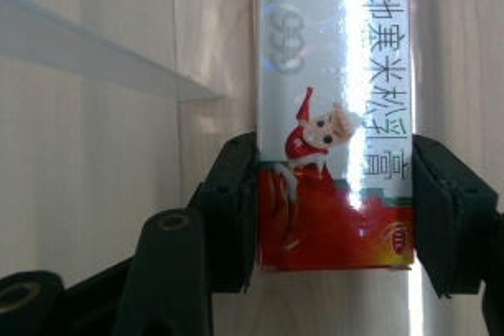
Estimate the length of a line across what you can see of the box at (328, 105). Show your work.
True span ≈ 3.9 cm
Edges: (259, 105), (410, 105)
Apparent span = 410 − 259 = 151 px
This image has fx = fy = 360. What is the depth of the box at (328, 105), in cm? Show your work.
Distance = focal length × true span / apparent span = 360 × 3.9 / 151 = 9.3 cm
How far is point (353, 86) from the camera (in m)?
0.092
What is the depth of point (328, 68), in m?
0.093
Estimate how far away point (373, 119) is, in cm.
9.2
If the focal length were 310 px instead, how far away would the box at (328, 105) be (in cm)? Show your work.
Distance = focal length × true span / apparent span = 310 × 3.9 / 151 = 8.0 cm
